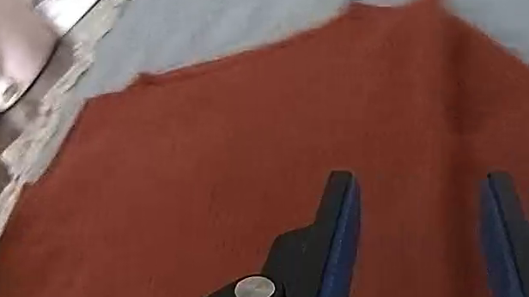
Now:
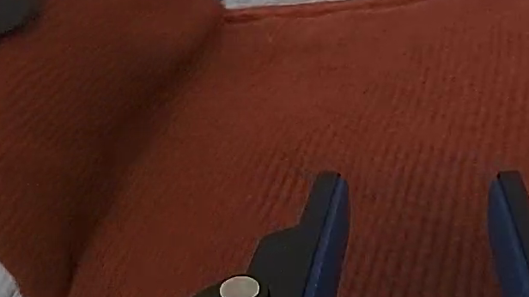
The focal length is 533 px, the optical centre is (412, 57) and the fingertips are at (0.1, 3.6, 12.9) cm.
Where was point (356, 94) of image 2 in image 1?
[266, 130]
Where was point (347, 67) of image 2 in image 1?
[258, 107]
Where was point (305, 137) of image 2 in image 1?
[231, 172]
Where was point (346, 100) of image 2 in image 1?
[259, 135]
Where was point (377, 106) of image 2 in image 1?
[283, 136]
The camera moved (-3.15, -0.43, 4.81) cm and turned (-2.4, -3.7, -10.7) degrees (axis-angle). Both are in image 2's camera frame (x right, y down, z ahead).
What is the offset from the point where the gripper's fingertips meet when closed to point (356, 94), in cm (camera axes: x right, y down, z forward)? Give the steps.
Match in image 1: (266, 130)
Lens distortion: too large to triangulate
Estimated depth ≈ 18.2 cm
Right of the camera = (x − centre x) × depth / focal length = (356 − 412) × 18.2 / 533 = -1.9 cm
Down from the camera = (y − centre y) × depth / focal length = (94 − 57) × 18.2 / 533 = 1.3 cm
From the fingertips = (right, down, depth) − fingertips = (-1.9, 1.3, 18.2) − (0.1, 3.6, 12.9) = (-2.0, -2.3, 5.3) cm
If I closed now, would that point be between the fingertips? no
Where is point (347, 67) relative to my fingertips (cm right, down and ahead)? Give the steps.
Match in image 1: (258, 107)
Lens distortion: too large to triangulate
Estimated depth ≈ 19.6 cm
Right of the camera = (x − centre x) × depth / focal length = (347 − 412) × 19.6 / 533 = -2.4 cm
Down from the camera = (y − centre y) × depth / focal length = (67 − 57) × 19.6 / 533 = 0.4 cm
From the fingertips = (right, down, depth) − fingertips = (-2.4, 0.4, 19.6) − (0.1, 3.6, 12.9) = (-2.5, -3.2, 6.7) cm
If I closed now, would that point be between the fingertips? no
